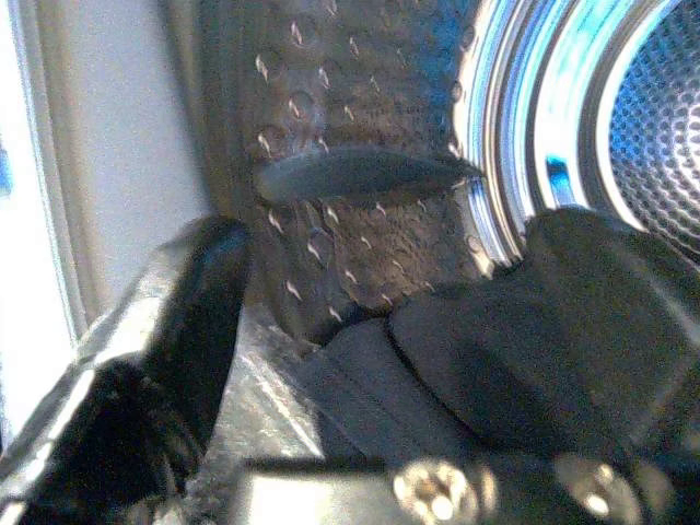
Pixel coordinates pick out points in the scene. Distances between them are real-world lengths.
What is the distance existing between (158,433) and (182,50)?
0.23 meters

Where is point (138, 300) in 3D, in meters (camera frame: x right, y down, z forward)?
(-0.030, 0.006, 0.062)

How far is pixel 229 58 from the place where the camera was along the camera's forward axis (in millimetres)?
280

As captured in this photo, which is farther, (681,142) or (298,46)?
(681,142)

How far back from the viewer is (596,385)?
0.237ft

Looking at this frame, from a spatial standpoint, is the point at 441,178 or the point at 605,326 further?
the point at 441,178

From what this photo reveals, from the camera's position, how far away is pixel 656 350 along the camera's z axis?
0.06 metres

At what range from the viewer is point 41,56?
0.18 meters

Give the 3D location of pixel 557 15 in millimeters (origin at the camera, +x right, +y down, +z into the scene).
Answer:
(223, -260, 468)

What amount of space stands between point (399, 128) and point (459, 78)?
0.318 feet

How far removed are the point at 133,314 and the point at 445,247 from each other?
472mm

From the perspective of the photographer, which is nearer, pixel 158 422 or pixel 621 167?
pixel 158 422

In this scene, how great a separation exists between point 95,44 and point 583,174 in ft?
1.65

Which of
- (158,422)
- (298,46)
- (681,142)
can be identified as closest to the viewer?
(158,422)

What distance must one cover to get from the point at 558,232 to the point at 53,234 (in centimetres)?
18.3

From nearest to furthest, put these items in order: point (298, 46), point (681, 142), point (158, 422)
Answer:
point (158, 422), point (298, 46), point (681, 142)

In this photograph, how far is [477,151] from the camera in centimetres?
52.7

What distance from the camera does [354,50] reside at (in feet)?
1.31

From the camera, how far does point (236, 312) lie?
84 millimetres

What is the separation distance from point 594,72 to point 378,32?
0.25m

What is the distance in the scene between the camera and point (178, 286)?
66mm

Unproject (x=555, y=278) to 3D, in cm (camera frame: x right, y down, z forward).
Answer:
(4.1, 0.4, 8.7)

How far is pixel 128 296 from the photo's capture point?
0.06m
